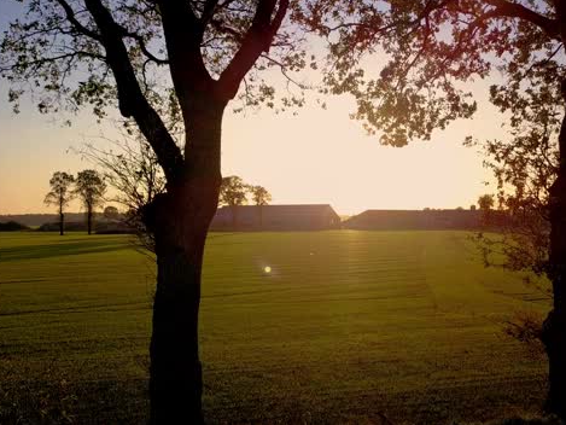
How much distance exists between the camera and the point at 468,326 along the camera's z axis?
22355mm

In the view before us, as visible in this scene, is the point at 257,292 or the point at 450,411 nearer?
the point at 450,411

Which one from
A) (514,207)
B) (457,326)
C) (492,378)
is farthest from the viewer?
(457,326)

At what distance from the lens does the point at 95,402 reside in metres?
13.3

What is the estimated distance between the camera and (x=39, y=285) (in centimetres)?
3778

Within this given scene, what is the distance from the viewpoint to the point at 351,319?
24536mm

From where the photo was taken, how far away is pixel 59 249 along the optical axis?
78688 millimetres

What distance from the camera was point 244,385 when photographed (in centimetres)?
1458

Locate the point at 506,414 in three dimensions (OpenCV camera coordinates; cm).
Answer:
(429, 389, 1173)

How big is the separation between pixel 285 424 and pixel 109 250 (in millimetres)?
69249

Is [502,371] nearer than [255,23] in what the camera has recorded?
No

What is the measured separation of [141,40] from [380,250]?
213 ft

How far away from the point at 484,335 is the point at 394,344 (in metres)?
3.59

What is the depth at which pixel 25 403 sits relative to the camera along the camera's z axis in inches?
530

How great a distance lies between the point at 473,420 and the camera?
455 inches

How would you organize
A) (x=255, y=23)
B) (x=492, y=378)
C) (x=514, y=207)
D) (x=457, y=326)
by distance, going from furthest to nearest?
(x=457, y=326) → (x=492, y=378) → (x=514, y=207) → (x=255, y=23)

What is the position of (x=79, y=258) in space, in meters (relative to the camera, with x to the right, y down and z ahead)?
(-20.01, 4.57, 61.79)

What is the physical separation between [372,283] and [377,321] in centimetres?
1460

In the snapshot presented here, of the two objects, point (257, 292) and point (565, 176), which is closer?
point (565, 176)

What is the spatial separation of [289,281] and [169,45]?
31076mm

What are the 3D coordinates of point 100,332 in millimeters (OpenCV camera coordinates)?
(-6371, 4207, 21998)

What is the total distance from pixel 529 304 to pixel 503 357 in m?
12.0

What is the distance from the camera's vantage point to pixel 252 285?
37.6 meters
